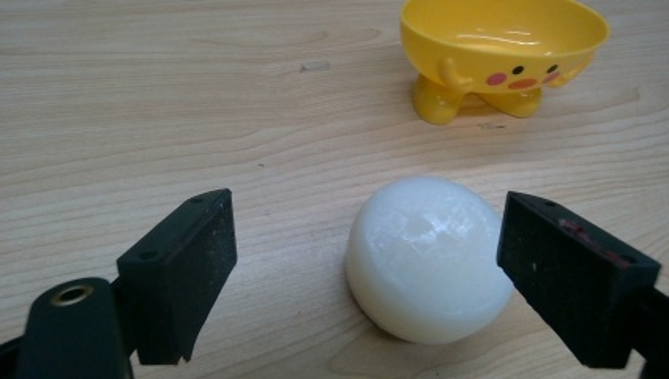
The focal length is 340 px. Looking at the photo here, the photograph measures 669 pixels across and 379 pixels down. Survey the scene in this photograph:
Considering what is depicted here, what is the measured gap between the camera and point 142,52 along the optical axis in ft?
0.748

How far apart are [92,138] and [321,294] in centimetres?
15.0

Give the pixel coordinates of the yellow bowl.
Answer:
(505, 49)

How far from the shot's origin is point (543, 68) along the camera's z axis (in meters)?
0.178

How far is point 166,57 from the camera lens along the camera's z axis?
0.228 metres

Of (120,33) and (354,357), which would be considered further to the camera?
(120,33)

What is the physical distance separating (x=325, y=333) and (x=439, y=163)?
116 millimetres

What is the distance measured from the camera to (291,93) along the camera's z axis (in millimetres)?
220

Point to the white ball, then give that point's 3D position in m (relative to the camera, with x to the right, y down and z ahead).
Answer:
(431, 259), at (0.035, 0.025, 0.122)

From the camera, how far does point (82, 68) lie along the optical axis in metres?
0.214

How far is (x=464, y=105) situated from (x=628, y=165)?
0.356ft

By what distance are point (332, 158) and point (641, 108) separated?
239 millimetres

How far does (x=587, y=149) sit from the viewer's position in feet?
0.724

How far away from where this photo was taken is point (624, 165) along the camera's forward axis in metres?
0.215

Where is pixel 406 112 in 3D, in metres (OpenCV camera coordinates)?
(0.046, -0.050, 0.222)

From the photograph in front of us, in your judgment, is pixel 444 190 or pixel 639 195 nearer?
pixel 444 190

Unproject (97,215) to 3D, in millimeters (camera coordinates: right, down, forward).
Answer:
(-112, 12, 160)

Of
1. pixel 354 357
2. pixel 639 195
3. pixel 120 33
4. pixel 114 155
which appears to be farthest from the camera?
pixel 120 33

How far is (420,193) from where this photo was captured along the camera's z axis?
0.449 ft
